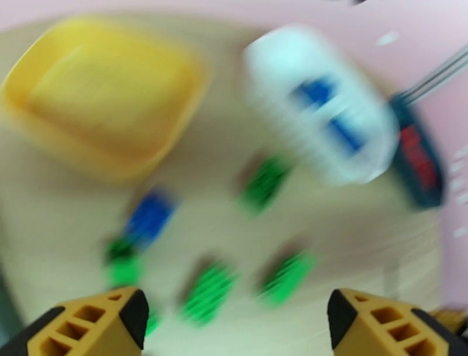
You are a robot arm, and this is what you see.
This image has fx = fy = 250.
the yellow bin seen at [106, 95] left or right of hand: left
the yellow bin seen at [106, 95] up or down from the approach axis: up
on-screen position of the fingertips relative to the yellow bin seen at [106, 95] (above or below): below
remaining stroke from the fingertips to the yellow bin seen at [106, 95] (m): 0.221
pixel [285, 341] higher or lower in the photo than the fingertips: lower
